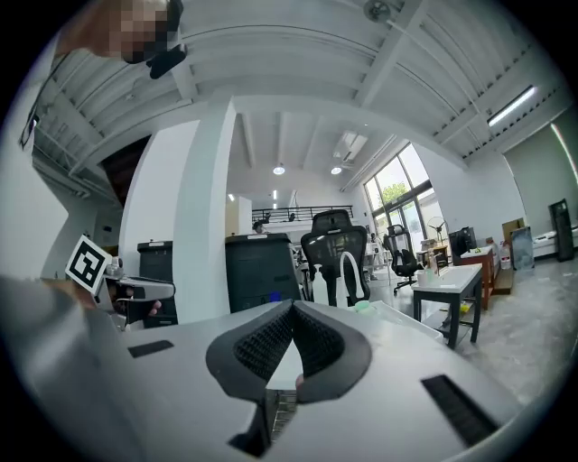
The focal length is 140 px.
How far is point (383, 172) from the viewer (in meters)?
5.39

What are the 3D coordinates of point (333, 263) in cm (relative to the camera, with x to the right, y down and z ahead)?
(33.5, 25.3, 105.8)

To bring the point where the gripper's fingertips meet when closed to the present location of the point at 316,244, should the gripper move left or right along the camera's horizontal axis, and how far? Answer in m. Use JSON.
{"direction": "right", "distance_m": 0.199}

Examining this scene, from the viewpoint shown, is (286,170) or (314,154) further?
(286,170)

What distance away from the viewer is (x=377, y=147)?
448.6 centimetres

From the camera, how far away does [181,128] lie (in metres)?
1.43

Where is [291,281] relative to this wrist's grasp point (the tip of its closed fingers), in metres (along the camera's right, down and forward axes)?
(0.001, 0.309, 0.859)

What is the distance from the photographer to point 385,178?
5328 mm

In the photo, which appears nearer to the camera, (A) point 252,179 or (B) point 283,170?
(B) point 283,170

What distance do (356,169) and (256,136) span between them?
4934 millimetres

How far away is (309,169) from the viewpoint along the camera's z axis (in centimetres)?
729.6

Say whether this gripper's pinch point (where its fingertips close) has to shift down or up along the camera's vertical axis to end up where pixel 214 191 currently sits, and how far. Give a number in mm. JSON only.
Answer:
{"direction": "up", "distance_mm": 286}

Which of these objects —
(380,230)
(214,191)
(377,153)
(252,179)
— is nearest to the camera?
(214,191)

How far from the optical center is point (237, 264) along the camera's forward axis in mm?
902

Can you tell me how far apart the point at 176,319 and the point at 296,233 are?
6081 millimetres

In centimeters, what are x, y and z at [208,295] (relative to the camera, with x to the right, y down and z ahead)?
(-39.8, 29.9, 55.6)

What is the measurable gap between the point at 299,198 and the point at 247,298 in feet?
21.62

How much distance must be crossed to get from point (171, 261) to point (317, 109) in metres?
2.03

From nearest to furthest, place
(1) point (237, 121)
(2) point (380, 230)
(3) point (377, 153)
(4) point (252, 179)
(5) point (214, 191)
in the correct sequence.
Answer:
(5) point (214, 191), (1) point (237, 121), (3) point (377, 153), (2) point (380, 230), (4) point (252, 179)

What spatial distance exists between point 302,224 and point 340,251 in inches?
224.44

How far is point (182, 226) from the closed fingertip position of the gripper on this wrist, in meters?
0.76

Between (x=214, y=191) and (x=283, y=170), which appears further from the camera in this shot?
(x=283, y=170)

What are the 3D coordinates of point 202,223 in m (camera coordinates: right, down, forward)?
(-0.454, -0.047, 0.623)

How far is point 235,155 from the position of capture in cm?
580.9

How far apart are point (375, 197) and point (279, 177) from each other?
5.04m

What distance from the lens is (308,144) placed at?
18.647ft

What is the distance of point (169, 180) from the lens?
1.34 metres
